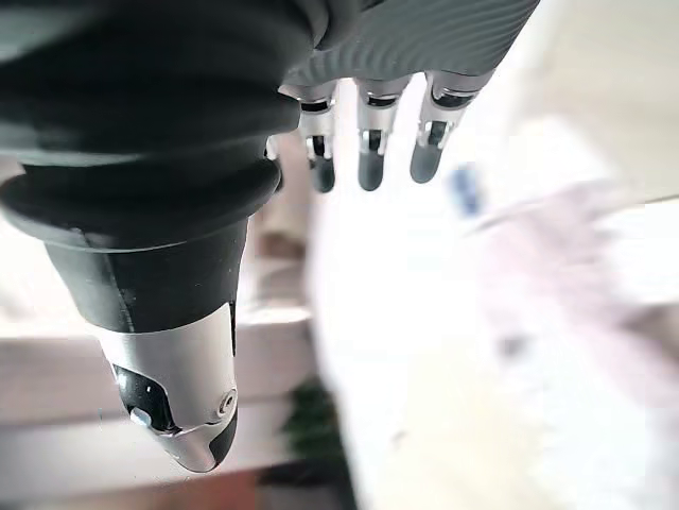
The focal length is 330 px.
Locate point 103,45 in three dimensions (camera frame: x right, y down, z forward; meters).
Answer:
(-0.029, -0.030, 0.044)

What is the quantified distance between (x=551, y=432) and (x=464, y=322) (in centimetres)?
17.8

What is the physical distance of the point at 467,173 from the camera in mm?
528

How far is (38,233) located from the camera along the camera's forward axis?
0.055 metres

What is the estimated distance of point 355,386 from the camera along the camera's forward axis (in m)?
0.965

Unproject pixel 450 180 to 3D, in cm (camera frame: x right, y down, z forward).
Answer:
(21.3, -15.4, 56.6)

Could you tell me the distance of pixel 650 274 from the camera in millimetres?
304

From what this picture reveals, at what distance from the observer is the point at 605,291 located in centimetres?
33.9

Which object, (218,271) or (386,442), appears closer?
(218,271)

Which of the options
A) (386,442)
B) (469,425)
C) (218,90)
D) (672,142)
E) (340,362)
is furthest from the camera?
(340,362)

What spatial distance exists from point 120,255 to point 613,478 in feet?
1.604

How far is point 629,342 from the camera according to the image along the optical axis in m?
0.323

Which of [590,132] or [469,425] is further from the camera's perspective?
[469,425]

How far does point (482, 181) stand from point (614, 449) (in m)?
0.358

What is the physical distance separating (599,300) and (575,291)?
0.98 inches

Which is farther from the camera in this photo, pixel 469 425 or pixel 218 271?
pixel 469 425

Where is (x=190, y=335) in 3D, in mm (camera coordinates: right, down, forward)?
(-30, 14, 76)

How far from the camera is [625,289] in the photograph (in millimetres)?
322

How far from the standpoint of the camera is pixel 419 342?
0.654 meters

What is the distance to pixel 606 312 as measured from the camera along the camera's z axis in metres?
0.339

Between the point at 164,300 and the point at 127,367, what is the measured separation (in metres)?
0.022

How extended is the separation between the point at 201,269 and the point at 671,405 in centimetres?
42.3

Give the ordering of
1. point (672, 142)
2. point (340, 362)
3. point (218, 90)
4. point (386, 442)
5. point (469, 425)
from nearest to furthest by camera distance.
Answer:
point (218, 90)
point (672, 142)
point (469, 425)
point (386, 442)
point (340, 362)
